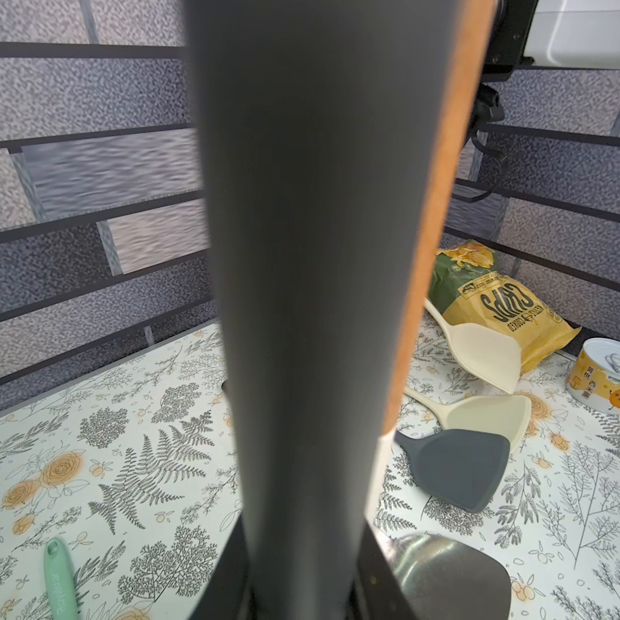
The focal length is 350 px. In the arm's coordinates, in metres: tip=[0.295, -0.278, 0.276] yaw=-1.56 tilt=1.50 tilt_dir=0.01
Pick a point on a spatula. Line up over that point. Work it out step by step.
Spatula: at (484, 350)
Going straight down, the gripper lands: below the image
Gap right in the image ≈ 0.250 m
Gap up in the image ≈ 0.313 m
Image right, in the arm's axes = (cos(yaw), sin(yaw)) = (cos(-1.56), sin(-1.56)) = (0.011, -1.000)
Image up, in the arm's axes = (-sin(yaw), cos(yaw)) = (1.000, 0.011)
Move = gap right × image right + gap up × image up = 0.250 × (0.011, -1.000) + 0.313 × (1.000, 0.011) = (0.316, -0.247) m
Target = tip + move = (0.295, -0.278) + (0.316, -0.247) = (0.611, -0.525) m
Length of the move = √(0.316² + (-0.247)²) = 0.401 m
Lined up before moving (within 0.02 m)? 0.401 ≥ 0.02, so no
